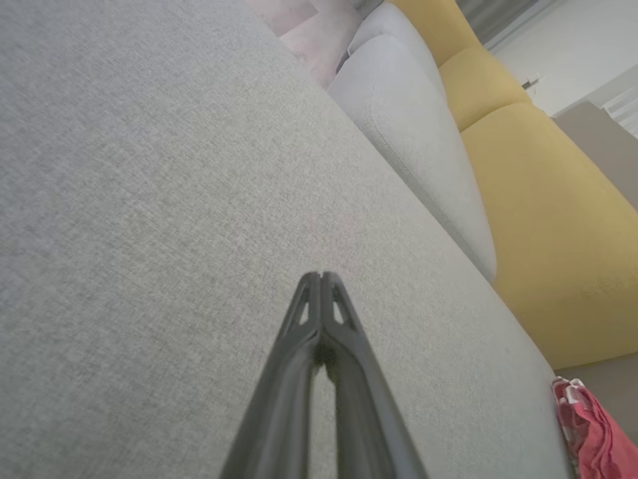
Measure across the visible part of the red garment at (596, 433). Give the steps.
Real size ≈ 7.6 cm
Edges: (570, 456), (613, 420)
Size in pixels = √((613 − 570)² + (456 − 420)²) = 56 px
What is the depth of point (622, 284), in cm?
68.5
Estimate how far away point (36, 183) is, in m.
0.12
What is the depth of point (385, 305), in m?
0.25
